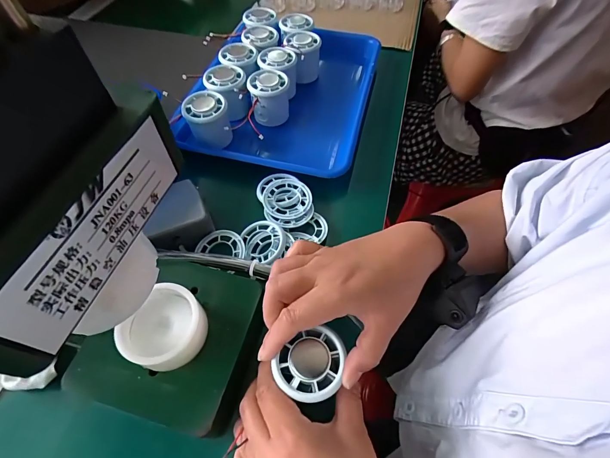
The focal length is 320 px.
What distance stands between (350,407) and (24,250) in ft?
0.733

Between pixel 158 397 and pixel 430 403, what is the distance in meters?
0.226

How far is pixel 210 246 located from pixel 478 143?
62.5 centimetres

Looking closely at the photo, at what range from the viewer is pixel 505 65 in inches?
22.17

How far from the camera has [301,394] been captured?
0.751ft

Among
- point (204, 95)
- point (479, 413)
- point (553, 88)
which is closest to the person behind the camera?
point (479, 413)

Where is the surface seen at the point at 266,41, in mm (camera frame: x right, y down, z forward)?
(-58, -280, 480)

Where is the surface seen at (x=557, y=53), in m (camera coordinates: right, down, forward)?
(0.403, -0.280, 0.513)

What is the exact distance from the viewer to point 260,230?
1.159 ft

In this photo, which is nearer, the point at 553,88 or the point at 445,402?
the point at 445,402

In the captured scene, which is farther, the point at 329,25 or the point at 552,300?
the point at 329,25

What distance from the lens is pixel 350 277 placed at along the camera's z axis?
8.98 inches

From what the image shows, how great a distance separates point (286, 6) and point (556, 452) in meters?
0.757

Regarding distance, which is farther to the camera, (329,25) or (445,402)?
(329,25)

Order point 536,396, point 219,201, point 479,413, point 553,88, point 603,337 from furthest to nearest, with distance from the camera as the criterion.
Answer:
point 553,88 > point 219,201 > point 479,413 > point 536,396 > point 603,337

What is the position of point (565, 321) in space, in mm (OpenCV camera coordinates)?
(161, 57, 198)

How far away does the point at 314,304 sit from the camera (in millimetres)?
224

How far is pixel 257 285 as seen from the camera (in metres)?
0.287

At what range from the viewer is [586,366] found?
181mm

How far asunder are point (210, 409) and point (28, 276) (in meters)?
0.194

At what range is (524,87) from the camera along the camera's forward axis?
0.572 metres

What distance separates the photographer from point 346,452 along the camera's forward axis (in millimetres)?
209

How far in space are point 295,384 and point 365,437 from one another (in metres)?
0.059
